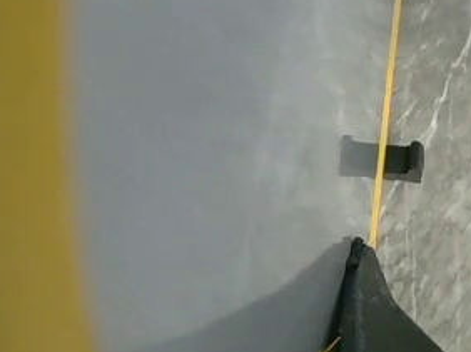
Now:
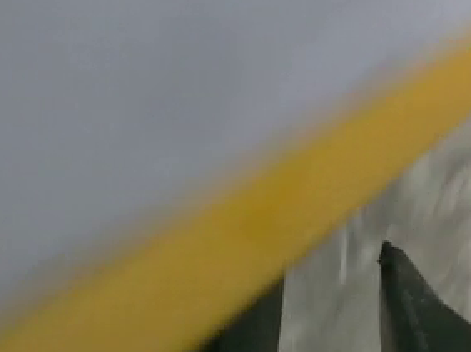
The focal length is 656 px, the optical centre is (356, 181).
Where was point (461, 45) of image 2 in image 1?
hidden
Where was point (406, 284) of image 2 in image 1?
on the gripper
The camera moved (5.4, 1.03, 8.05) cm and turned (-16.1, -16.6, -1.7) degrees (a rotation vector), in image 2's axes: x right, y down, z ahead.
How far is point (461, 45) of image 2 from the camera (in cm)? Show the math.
Same point in image 1: hidden, so can't triangulate
Estimated depth ≈ 21.8 cm
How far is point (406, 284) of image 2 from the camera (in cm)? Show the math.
Same point in image 1: it moves with the camera, so can't triangulate
Estimated depth ≈ 11.6 cm
